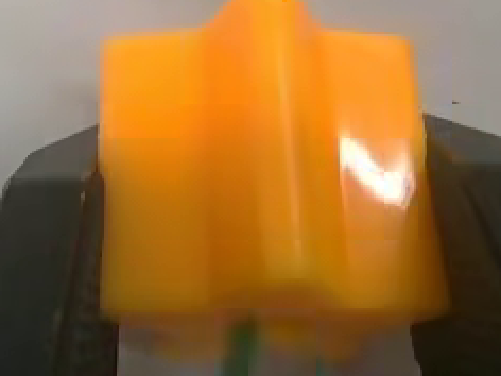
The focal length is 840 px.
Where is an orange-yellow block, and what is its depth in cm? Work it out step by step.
Pixel: (262, 132)
Edges: (100, 167), (423, 162)
Span in the image = sqrt((423 - 100)^2 + (167 - 162)^2) = 323 px
Actual span: about 3.2 cm
Depth = focal length * actual span / span in the image = 840 * 3.2 / 323 = 8.3 cm
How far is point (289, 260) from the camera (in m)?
0.07
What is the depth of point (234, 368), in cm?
9.1
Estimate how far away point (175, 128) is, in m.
0.08
